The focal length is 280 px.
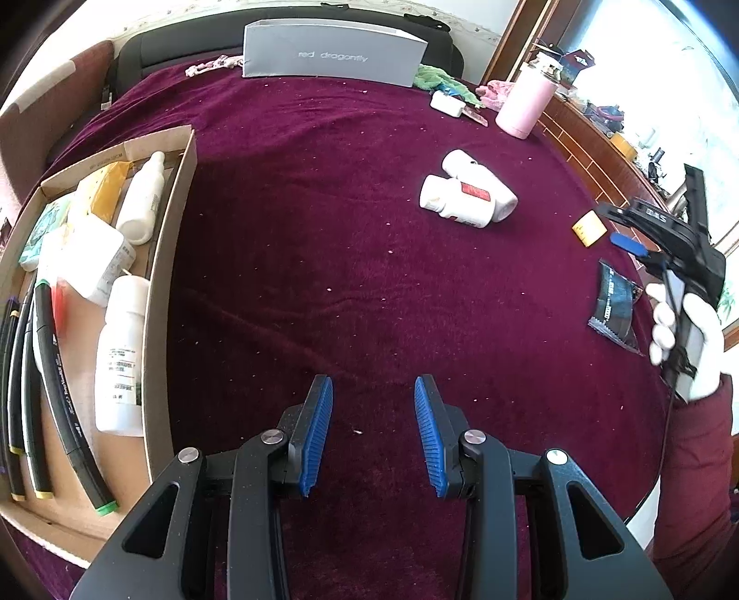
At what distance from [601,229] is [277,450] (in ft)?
1.24

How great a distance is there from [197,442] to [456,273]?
0.628ft

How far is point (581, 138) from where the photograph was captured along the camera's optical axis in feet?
2.22

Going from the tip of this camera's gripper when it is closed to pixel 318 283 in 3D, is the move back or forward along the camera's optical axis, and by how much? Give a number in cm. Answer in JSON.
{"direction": "forward", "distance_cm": 3.5}

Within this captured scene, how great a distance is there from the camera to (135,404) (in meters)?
0.08

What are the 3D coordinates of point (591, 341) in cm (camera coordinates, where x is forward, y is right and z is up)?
(20.2, 20.3, -2.6)

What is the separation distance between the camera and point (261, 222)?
0.18 m

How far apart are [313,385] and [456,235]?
0.17 meters

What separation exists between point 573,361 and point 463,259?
0.13 metres

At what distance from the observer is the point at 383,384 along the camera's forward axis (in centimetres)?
14.6

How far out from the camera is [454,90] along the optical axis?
1.267ft

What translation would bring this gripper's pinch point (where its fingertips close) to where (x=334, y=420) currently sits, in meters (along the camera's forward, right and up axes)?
(0.002, -0.018, -0.019)

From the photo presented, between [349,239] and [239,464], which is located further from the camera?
[349,239]

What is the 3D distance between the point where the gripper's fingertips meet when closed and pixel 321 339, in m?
0.04

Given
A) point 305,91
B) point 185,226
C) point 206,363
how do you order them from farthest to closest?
point 305,91 → point 185,226 → point 206,363

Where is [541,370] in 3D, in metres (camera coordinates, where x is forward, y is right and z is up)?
(0.174, 0.122, -0.041)

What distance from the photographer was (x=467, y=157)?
0.755ft

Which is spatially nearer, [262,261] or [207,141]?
[262,261]

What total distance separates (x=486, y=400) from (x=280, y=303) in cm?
13.4

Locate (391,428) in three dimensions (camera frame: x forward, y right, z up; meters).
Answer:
(0.137, 0.010, -0.059)

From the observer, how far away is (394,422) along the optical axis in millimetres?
139

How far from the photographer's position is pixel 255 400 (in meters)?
0.13

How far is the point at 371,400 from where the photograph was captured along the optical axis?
0.14 metres

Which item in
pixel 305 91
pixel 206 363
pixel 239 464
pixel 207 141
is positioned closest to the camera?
pixel 239 464

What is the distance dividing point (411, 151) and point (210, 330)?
0.25 meters

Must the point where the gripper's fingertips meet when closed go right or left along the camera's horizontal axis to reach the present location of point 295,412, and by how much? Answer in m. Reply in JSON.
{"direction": "left", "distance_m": 0.026}

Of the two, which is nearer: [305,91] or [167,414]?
[167,414]
